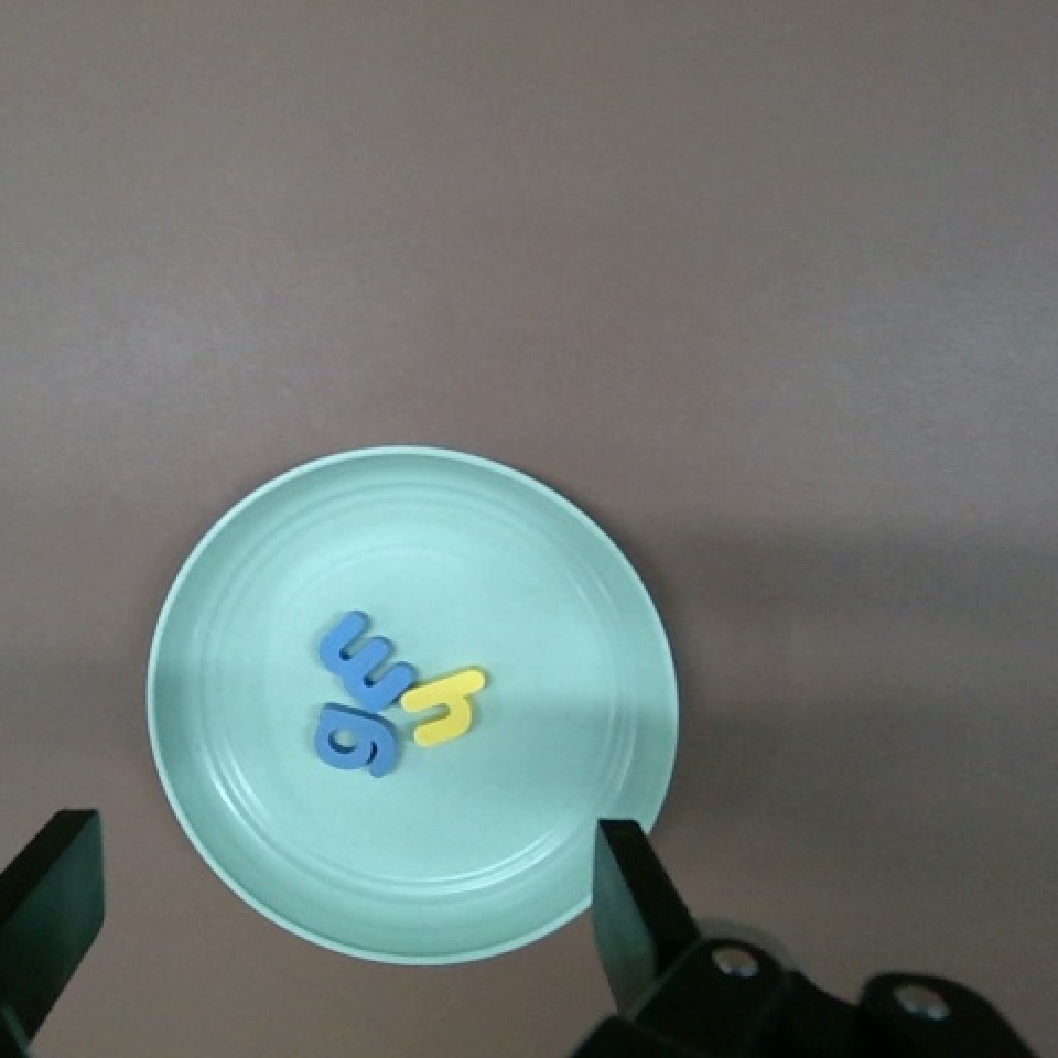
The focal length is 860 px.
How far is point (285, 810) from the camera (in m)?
0.350
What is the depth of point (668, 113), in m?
0.311
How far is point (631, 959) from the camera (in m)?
0.125
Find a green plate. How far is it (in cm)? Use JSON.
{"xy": [452, 858], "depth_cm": 34.2}
